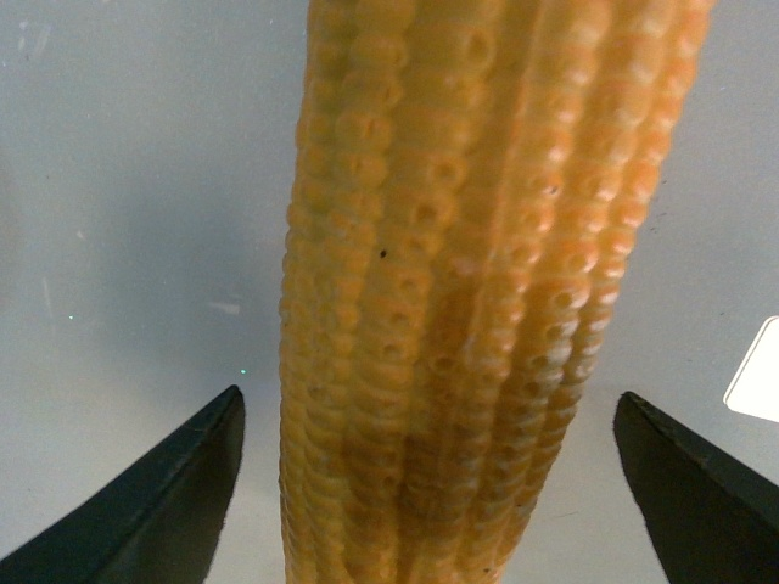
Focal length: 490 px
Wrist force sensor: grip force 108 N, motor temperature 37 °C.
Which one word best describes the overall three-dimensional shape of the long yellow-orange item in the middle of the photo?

Cylindrical

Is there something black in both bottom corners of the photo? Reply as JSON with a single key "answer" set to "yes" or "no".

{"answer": "yes"}

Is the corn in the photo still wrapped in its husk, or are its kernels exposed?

The corn's kernels are exposed, with no husk around them.

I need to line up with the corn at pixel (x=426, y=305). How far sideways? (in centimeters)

left by 0.3 cm

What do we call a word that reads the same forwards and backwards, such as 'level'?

A palindrome

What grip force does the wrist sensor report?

108 N

